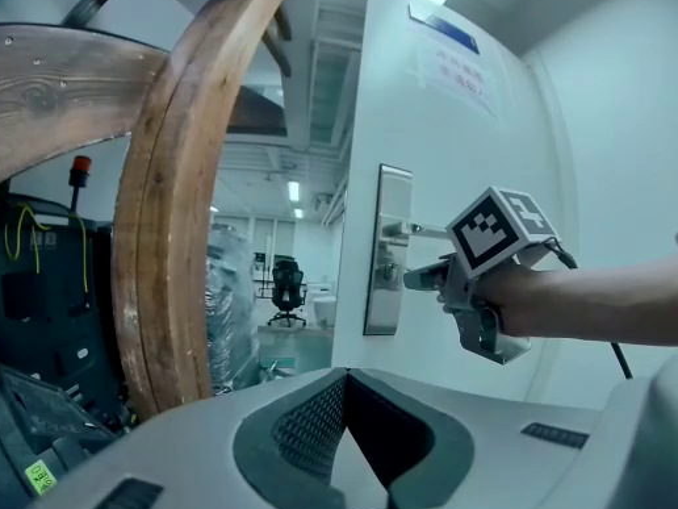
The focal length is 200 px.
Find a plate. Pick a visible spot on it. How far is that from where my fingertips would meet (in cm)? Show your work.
Where the fingertips would meet: at (357, 365), depth: about 11.0 cm
Plate: at (390, 247), depth: about 35.8 cm
Forward = object depth - fingertip depth = 35.8 - 11.0 = 24.8 cm
Right of the fingertips: about 7.8 cm
Down from the fingertips: about -10.1 cm
Straight-line distance = sqrt(forward^2 + right^2 + down^2) = sqrt(24.8^2 + 7.8^2 + (-10.1)^2) = 27.9 cm
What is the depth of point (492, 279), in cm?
16.7
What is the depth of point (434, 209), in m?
0.381
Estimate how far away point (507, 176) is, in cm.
42.9
